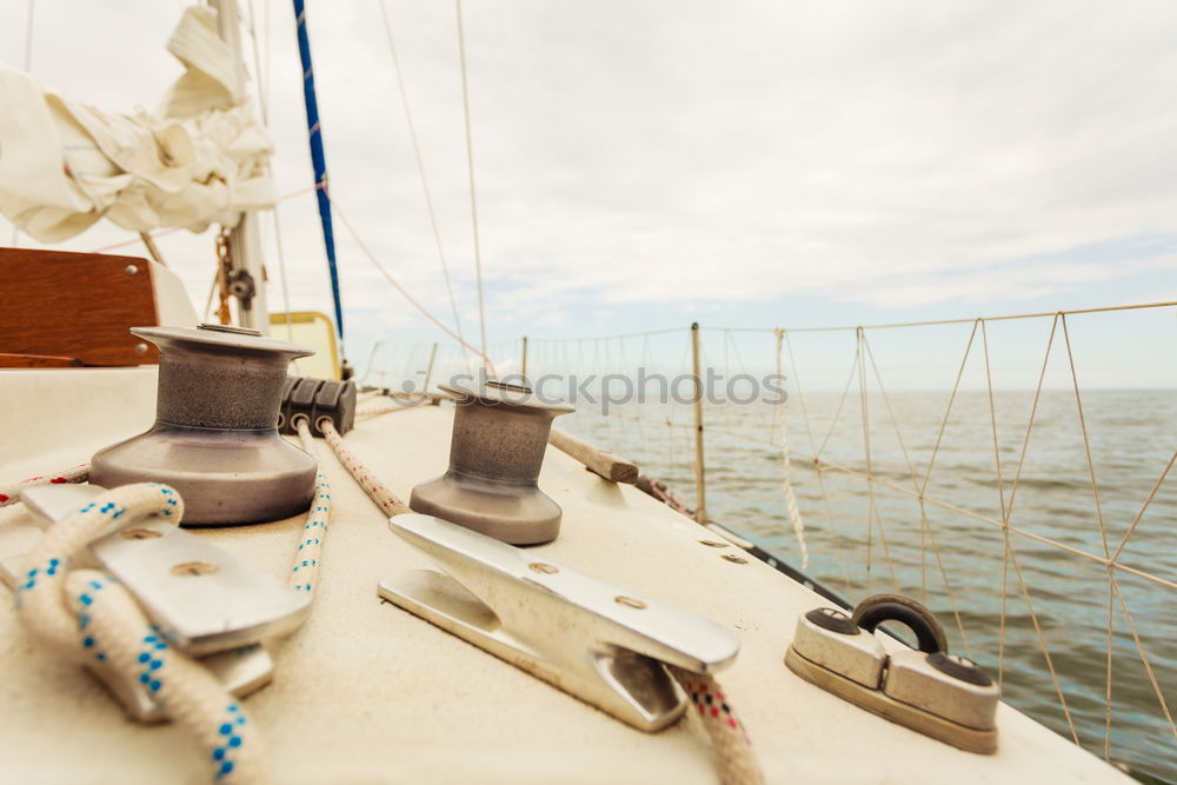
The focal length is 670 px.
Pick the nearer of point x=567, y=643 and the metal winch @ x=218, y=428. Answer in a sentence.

Point x=567, y=643 sits closer.

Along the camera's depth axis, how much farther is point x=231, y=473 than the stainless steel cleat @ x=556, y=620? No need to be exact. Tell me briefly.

Close to 12 cm.

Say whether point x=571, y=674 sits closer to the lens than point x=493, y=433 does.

Yes

